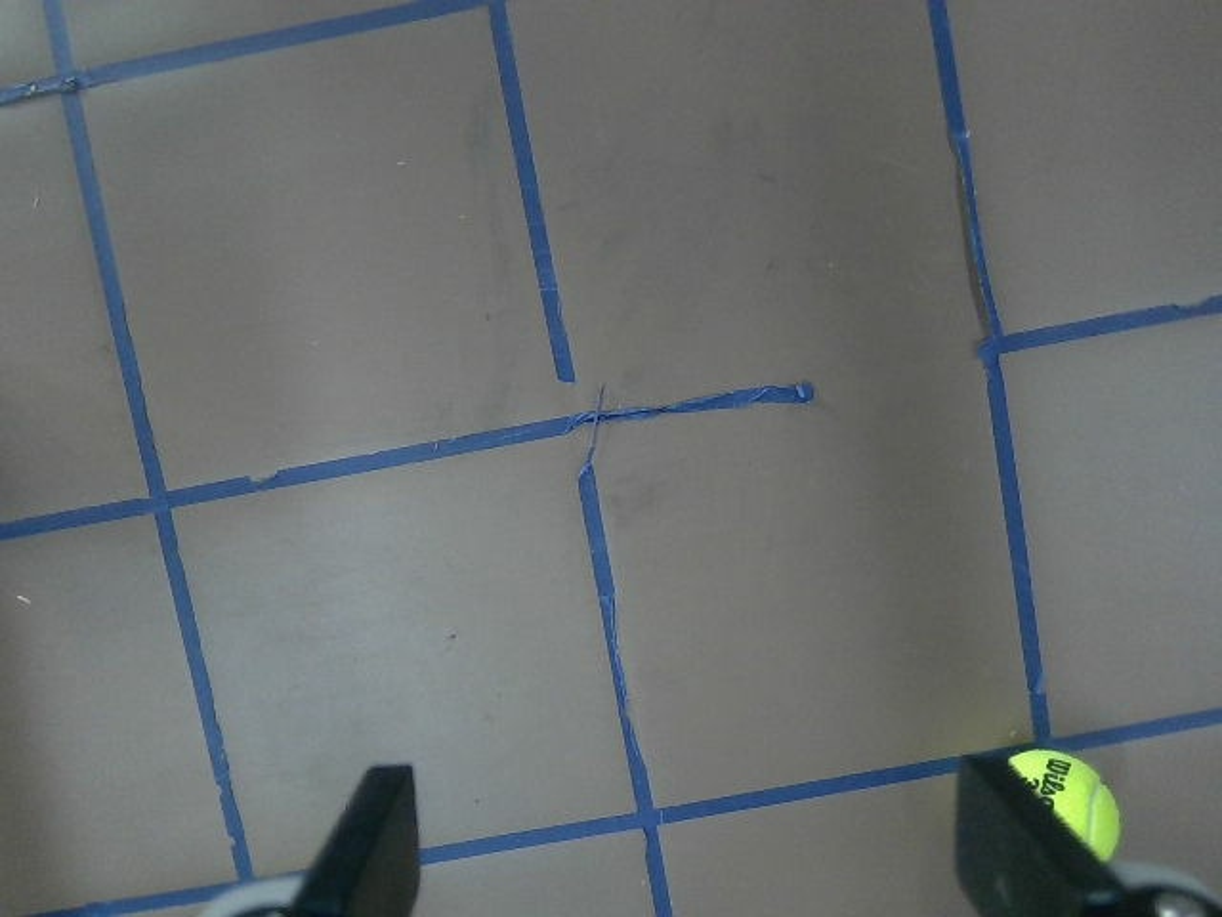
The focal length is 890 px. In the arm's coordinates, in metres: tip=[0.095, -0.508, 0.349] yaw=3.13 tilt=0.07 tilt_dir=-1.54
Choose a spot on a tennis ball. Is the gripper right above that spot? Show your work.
Tennis ball: at (1066, 784)
Going straight down, the gripper lands at: (643, 543)
Gap right in the image ≈ 0.226 m
Gap up in the image ≈ -0.130 m
Image right, in the arm's axes = (cos(yaw), sin(yaw)) = (cos(3.13), sin(3.13)) = (-1.000, 0.012)
Image up, in the arm's axes = (-sin(yaw), cos(yaw)) = (-0.012, -1.000)
Move = gap right × image right + gap up × image up = 0.226 × (-1.000, 0.012) + (-0.130) × (-0.012, -1.000) = (-0.224, 0.133) m
Target = tip + move = (0.095, -0.508) + (-0.224, 0.133) = (-0.129, -0.375) m
Distance to move = √((-0.224)² + 0.133²) = 0.261 m
Lined up (within 0.02 m)? 0.261 ≥ 0.02, so no
